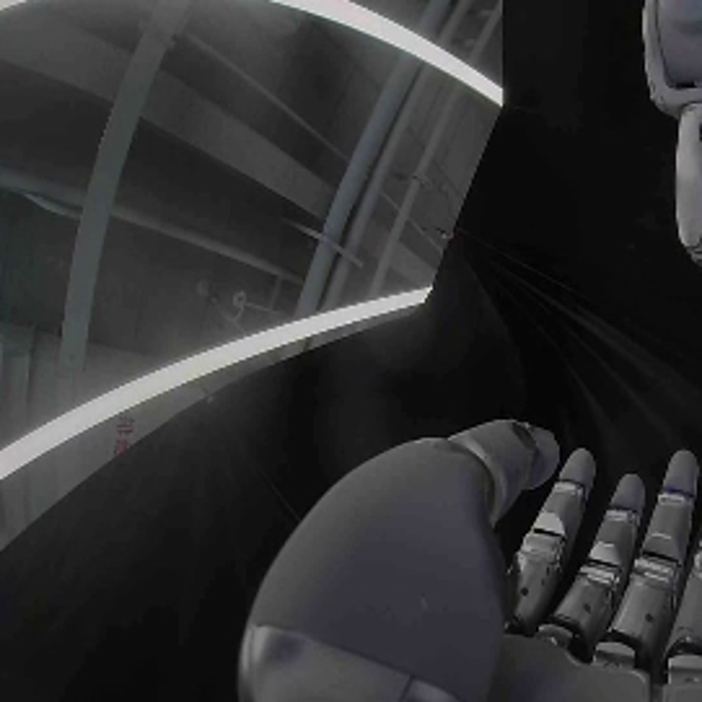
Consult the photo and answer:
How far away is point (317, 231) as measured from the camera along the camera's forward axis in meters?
2.897

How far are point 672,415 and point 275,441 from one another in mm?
1279

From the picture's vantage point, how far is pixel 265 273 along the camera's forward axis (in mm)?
2827

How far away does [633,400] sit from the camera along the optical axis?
910mm

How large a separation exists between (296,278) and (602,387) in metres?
2.460

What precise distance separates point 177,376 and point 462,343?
1.337 meters

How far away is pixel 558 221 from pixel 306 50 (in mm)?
2054

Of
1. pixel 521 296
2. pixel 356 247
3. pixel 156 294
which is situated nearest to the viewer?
pixel 521 296

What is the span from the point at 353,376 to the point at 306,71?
81.67 inches

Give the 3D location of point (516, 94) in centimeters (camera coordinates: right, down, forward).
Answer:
(71.4, -103.3, 145.3)

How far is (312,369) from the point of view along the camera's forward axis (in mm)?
1296

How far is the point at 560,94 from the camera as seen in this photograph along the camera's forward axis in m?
1.259

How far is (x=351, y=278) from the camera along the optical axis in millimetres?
3346

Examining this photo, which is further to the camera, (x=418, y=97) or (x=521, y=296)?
(x=418, y=97)

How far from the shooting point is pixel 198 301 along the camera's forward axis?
102.67 inches

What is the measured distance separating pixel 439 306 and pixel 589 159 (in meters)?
0.844

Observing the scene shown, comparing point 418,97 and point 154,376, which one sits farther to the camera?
point 418,97

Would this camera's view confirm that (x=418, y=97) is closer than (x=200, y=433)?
No

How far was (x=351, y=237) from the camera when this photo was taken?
10.363 ft

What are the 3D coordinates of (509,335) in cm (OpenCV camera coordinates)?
(60.8, -6.1, 128.8)

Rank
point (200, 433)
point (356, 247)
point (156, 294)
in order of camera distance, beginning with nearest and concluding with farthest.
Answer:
point (200, 433), point (156, 294), point (356, 247)

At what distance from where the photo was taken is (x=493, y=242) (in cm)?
159.1

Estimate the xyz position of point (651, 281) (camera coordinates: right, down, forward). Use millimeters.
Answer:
(1090, -265, 998)
